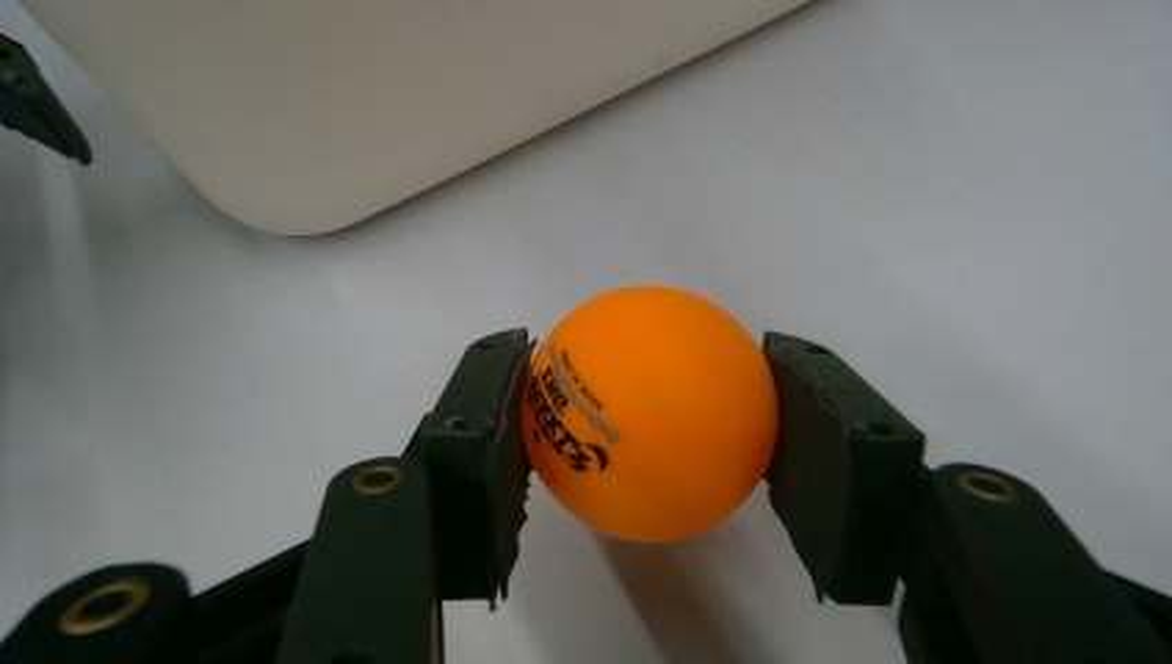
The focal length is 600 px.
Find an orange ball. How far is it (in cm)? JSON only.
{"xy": [648, 408], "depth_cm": 6.6}
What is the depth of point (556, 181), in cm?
18.1
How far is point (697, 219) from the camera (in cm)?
16.9
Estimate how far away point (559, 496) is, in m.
0.075
